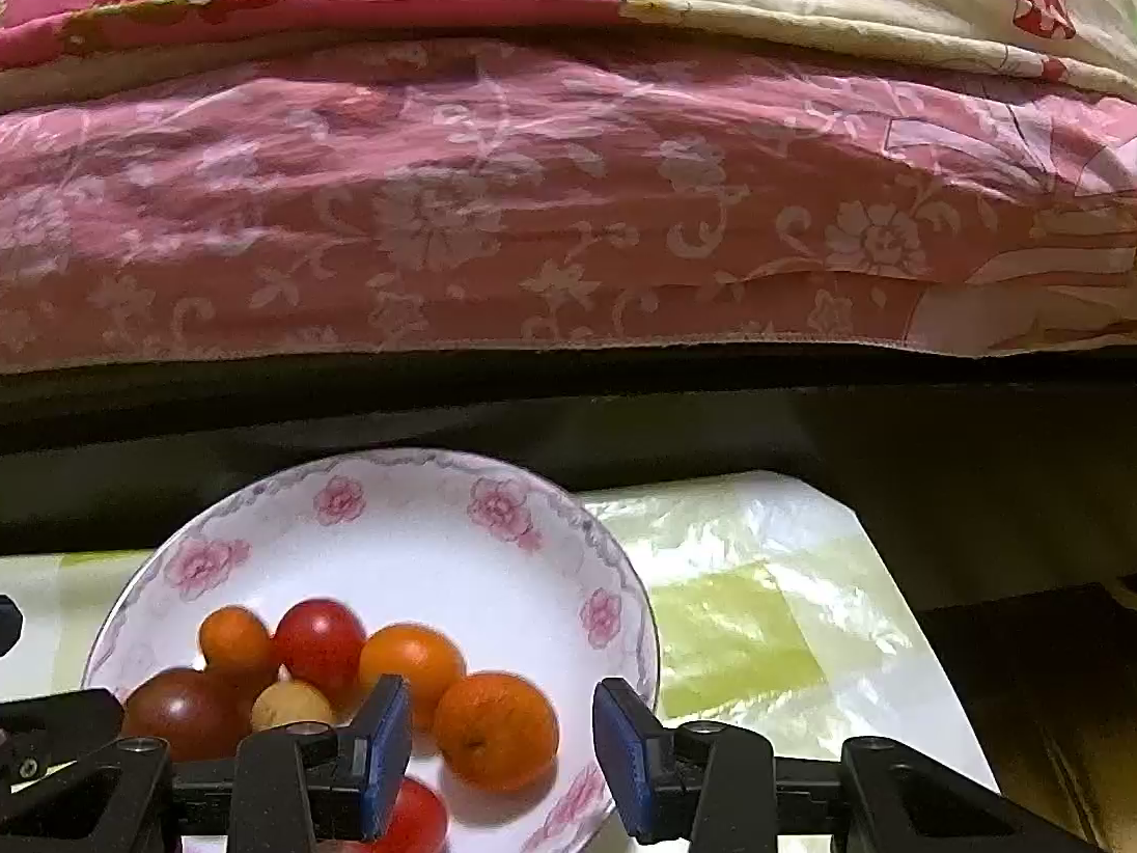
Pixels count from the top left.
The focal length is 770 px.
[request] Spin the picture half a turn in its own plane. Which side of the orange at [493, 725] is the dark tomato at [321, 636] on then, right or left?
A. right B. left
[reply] A.
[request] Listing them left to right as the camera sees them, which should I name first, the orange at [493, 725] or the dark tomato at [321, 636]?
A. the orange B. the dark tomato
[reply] B.
